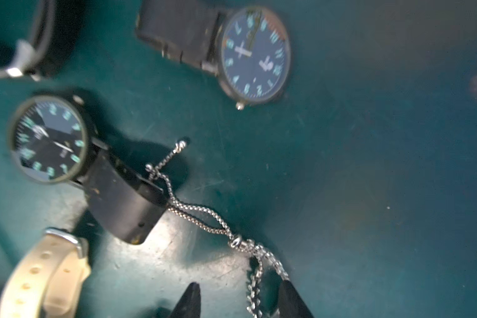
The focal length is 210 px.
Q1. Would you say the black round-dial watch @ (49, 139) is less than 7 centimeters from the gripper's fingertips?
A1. nope

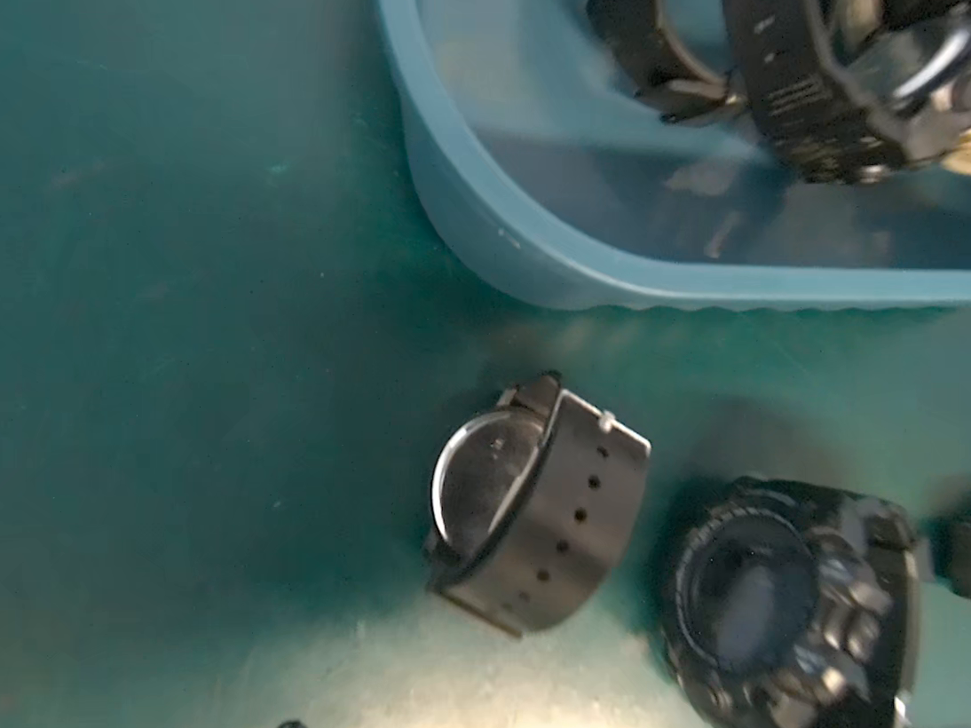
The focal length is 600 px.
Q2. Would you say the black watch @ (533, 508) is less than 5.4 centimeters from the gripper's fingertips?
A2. yep

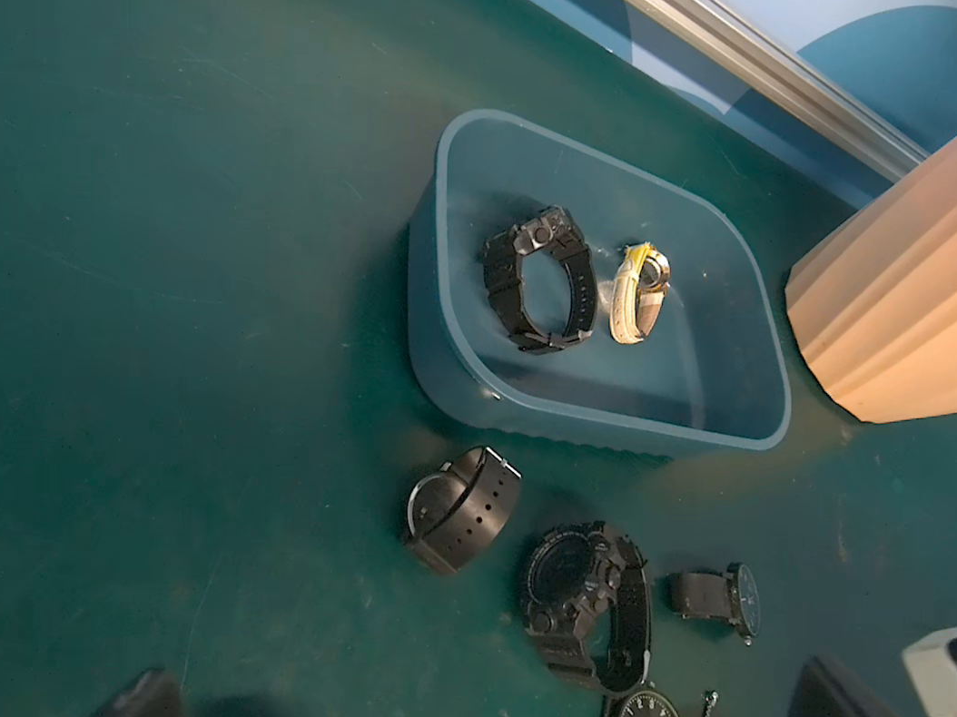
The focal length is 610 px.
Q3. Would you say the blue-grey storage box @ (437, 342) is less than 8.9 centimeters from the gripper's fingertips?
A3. nope

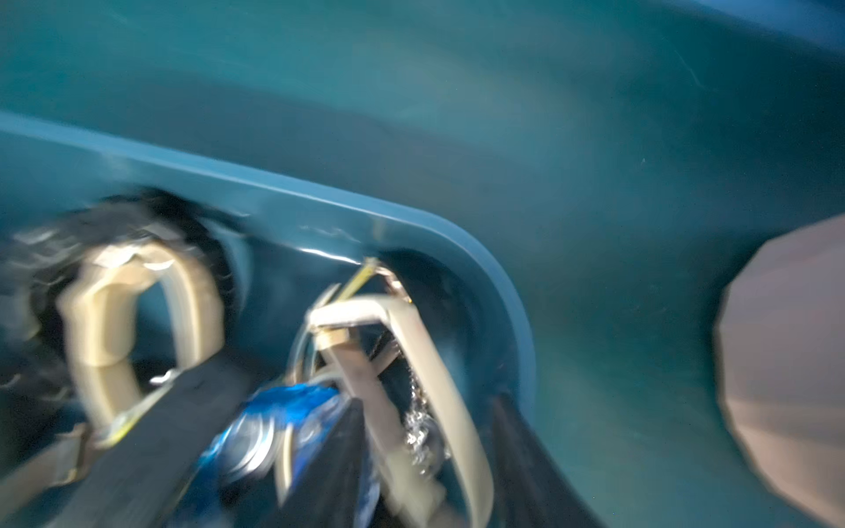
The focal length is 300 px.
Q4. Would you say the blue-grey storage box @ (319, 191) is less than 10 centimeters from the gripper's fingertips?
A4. yep

